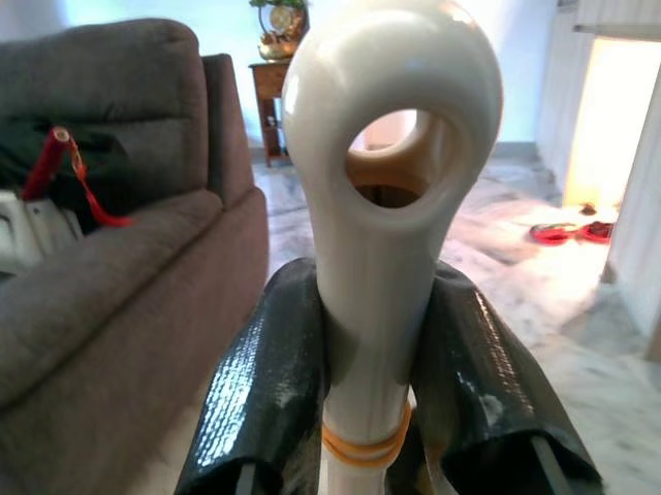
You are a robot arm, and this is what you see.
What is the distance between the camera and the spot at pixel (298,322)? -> 7.0 centimetres
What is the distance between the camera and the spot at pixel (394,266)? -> 6.6 centimetres
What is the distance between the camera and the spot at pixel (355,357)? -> 8.2 centimetres
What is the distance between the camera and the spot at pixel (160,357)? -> 87.8 centimetres
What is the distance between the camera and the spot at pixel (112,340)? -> 80.1 centimetres
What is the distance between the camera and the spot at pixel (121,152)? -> 91.9 centimetres
